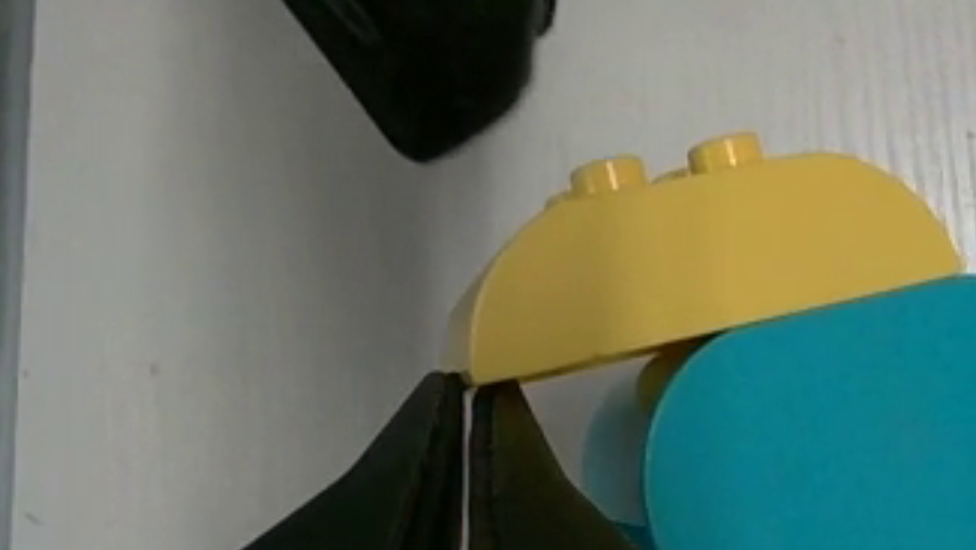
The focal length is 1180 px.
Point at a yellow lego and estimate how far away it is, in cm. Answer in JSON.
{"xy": [629, 268], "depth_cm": 13.8}
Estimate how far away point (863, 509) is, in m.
0.136
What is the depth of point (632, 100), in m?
0.278
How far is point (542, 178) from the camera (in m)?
0.278
